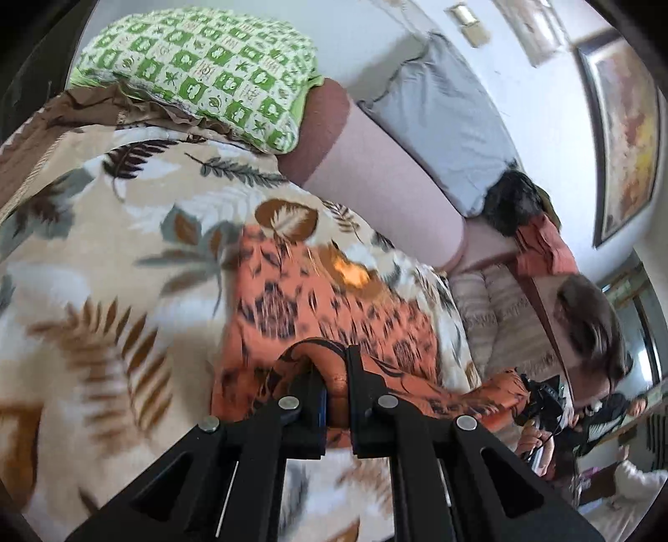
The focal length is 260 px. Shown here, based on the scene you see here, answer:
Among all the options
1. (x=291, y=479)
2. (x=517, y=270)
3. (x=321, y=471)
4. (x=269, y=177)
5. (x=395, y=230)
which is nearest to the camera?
(x=291, y=479)

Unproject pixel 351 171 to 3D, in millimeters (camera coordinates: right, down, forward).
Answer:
(44, -281, 581)

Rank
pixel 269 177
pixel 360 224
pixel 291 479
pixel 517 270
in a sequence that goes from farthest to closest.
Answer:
1. pixel 517 270
2. pixel 360 224
3. pixel 269 177
4. pixel 291 479

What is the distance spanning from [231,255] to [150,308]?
0.14 meters

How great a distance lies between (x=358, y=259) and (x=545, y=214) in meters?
0.91

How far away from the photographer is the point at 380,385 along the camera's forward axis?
0.09m

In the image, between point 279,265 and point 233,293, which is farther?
point 279,265

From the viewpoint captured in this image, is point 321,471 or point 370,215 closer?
point 321,471

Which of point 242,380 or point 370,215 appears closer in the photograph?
point 242,380

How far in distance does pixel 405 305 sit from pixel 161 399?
1.734 feet

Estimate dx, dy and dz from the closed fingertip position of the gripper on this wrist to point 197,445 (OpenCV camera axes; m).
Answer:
(-0.037, 0.010, -0.077)

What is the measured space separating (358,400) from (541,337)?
102.5 centimetres

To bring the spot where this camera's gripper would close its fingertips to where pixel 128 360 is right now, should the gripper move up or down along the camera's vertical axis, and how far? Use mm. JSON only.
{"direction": "down", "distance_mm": 36}

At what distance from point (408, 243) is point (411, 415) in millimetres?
780

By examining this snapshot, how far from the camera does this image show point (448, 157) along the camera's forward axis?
0.70 metres

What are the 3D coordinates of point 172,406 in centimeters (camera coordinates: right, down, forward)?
(-15.0, 11.2, 18.4)

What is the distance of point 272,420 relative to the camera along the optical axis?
6.7 centimetres

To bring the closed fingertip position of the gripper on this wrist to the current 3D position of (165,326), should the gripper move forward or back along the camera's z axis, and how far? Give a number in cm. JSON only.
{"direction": "forward", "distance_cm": 9.0}

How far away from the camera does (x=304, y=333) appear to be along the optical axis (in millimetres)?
335

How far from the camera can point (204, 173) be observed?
347 millimetres

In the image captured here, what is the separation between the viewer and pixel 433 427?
0.214 ft

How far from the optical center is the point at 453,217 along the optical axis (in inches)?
33.62

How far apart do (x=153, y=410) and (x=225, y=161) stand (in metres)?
0.39

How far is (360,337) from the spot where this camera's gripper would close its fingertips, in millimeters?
293

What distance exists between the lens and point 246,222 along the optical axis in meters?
0.38

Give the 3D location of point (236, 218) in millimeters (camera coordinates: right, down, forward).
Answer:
(-149, -103, 362)

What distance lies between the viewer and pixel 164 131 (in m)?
0.29
